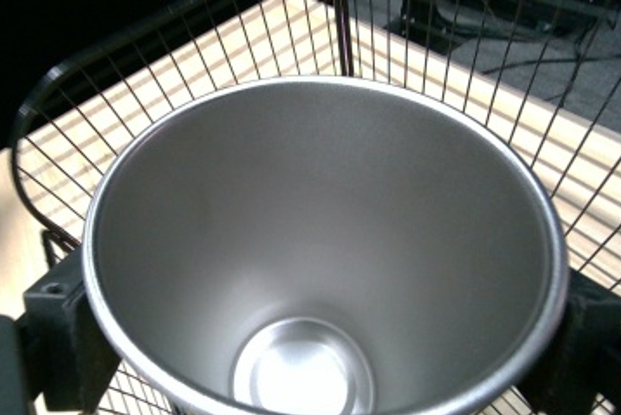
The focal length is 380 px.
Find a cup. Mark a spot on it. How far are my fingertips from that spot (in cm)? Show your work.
Where the fingertips would meet: at (290, 237), depth: about 11.2 cm
Cup: at (302, 261), depth: about 12.3 cm
Forward = object depth - fingertip depth = 12.3 - 11.2 = 1.1 cm
Right of the fingertips: about 0.5 cm
Down from the fingertips: about 0.9 cm
Distance = sqrt(forward^2 + right^2 + down^2) = sqrt(1.1^2 + 0.5^2 + 0.9^2) = 1.5 cm
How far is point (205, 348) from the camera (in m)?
0.102
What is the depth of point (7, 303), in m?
0.305
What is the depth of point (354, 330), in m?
0.118
